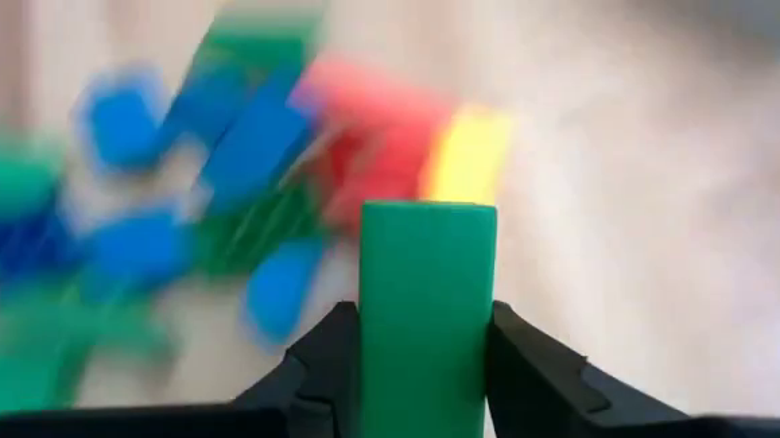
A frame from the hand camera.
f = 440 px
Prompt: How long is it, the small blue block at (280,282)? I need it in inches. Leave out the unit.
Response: 1.6

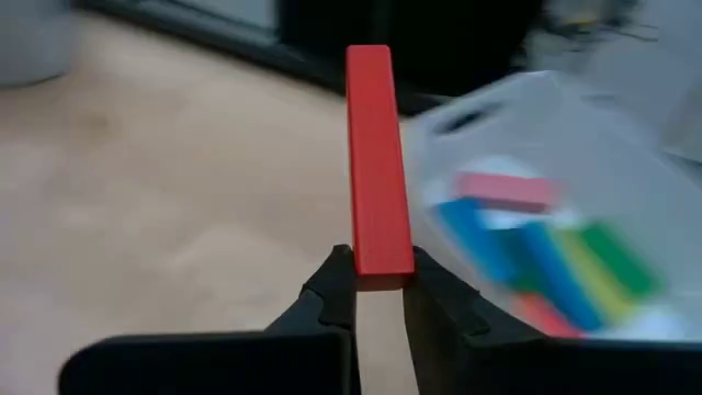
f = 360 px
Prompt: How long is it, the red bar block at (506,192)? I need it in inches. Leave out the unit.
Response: 3.0

